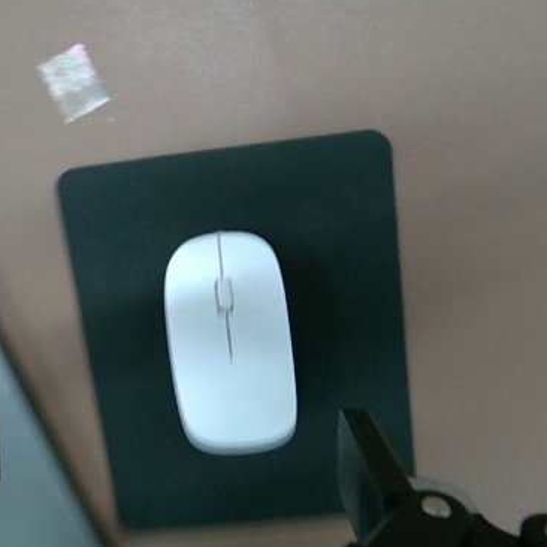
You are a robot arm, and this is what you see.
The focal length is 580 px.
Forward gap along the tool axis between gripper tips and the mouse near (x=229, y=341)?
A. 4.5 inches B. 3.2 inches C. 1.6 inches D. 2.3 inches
A.
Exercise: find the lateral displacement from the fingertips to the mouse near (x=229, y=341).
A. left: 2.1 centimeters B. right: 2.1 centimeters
B.
